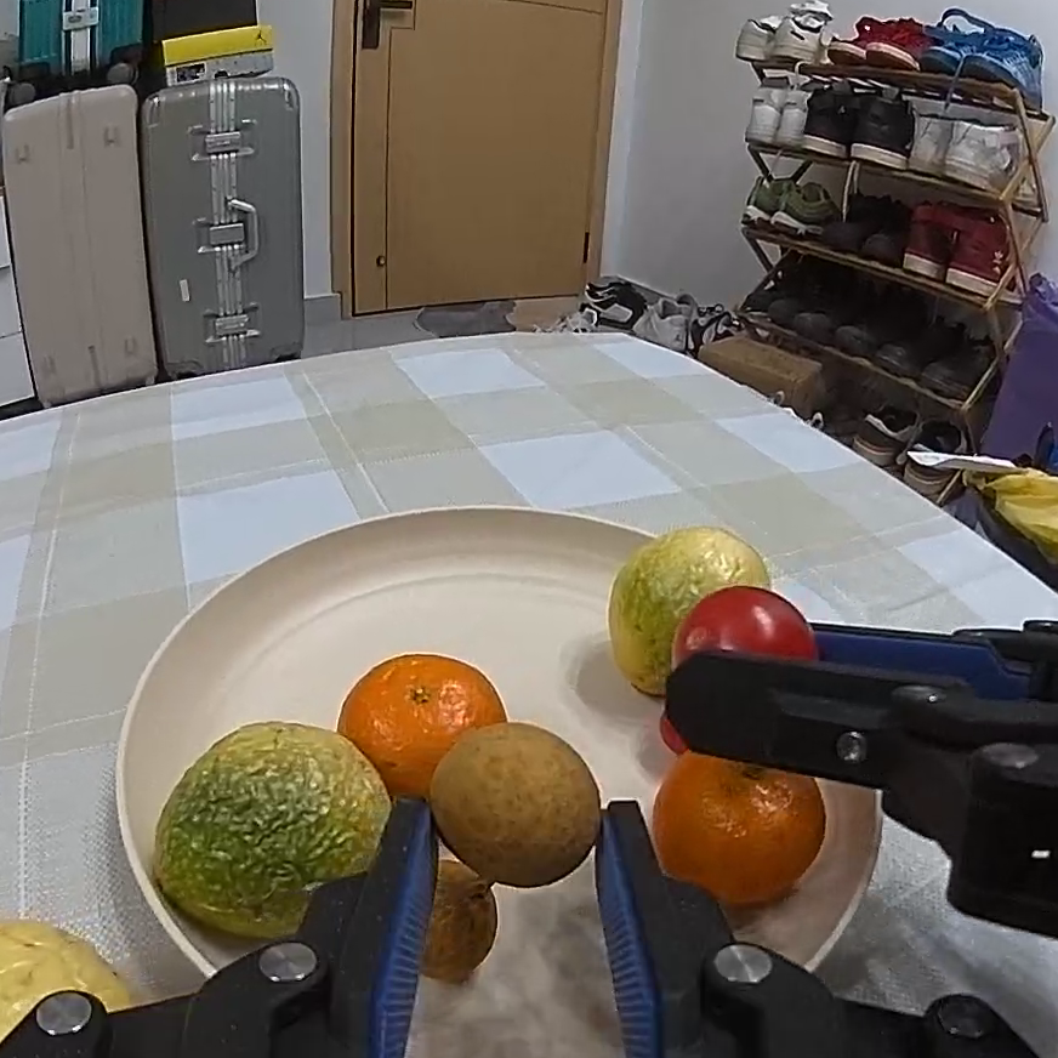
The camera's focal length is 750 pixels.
Would it be false to say the round brown fruit at (x=517, y=805) is to the left of the green-yellow fruit at (x=280, y=809) from the camera's view?
Yes.
If the round brown fruit at (x=517, y=805) and the green-yellow fruit at (x=280, y=809) traded places in a tray, with the round brown fruit at (x=517, y=805) moving to where the green-yellow fruit at (x=280, y=809) is, which way in the image would the round brown fruit at (x=517, y=805) move, left or right?
Left.
